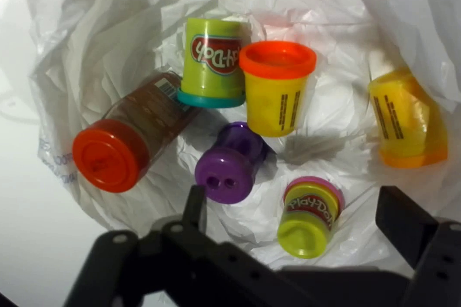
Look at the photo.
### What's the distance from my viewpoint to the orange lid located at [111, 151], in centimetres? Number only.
18.1

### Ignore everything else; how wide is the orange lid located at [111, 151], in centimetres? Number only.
4.1

